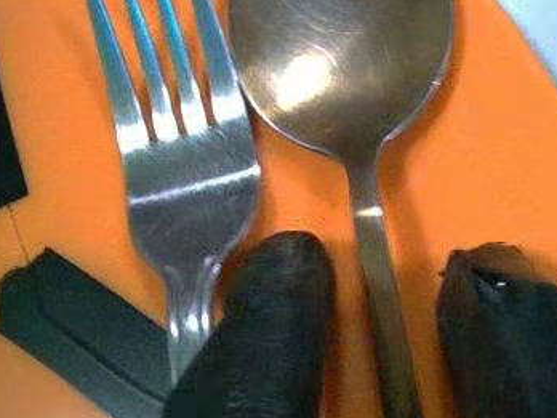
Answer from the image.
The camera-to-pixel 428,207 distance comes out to 10.7cm.
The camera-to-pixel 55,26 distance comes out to 13.3cm.
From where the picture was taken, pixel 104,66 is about 12.3cm away.
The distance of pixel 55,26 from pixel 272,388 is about 9.7cm.
